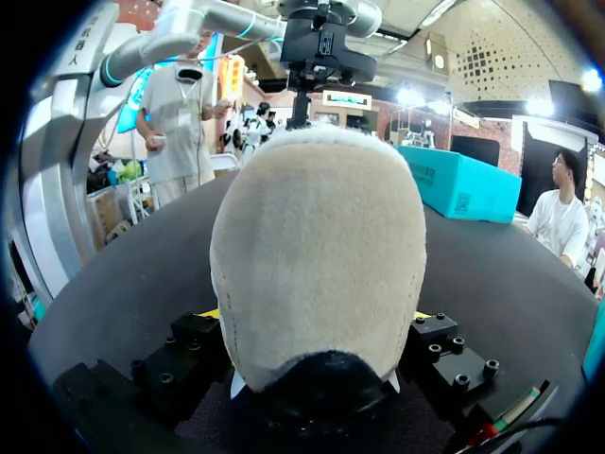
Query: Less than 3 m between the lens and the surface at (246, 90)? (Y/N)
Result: N
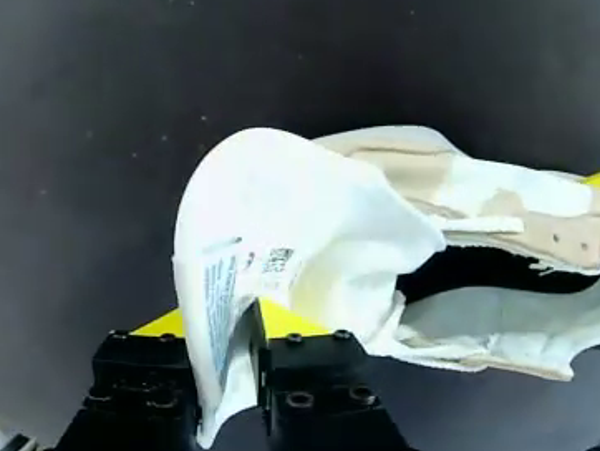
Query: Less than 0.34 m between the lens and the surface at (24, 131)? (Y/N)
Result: Y
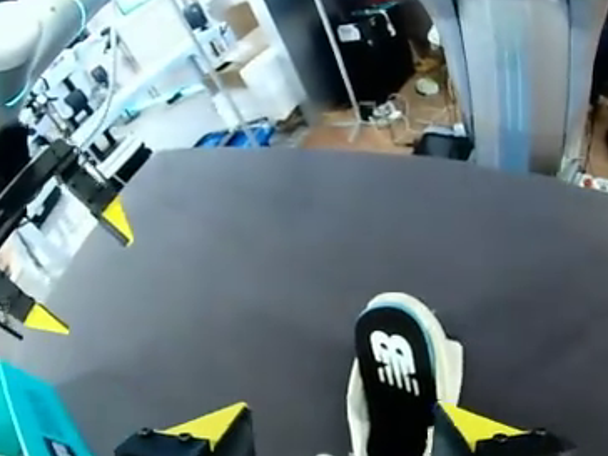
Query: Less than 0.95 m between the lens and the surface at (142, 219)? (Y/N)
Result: Y
